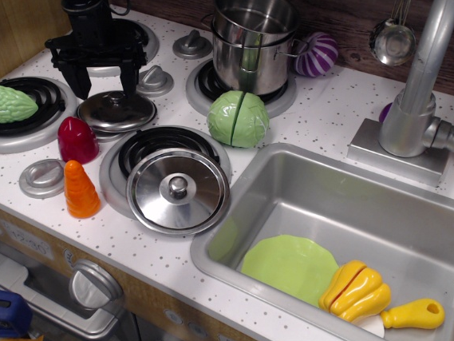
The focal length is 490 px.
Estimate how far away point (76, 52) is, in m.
0.519
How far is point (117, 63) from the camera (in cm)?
50.8
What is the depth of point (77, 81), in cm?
52.1
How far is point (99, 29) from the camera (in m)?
0.474
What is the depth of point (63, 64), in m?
0.503
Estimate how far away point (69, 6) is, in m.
0.456
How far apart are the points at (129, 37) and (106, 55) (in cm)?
3.3
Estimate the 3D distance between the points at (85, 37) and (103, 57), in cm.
3.2
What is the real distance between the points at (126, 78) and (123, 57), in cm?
2.3
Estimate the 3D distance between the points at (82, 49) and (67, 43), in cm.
2.0
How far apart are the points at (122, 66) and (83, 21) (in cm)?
5.8
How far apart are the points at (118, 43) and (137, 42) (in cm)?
2.0
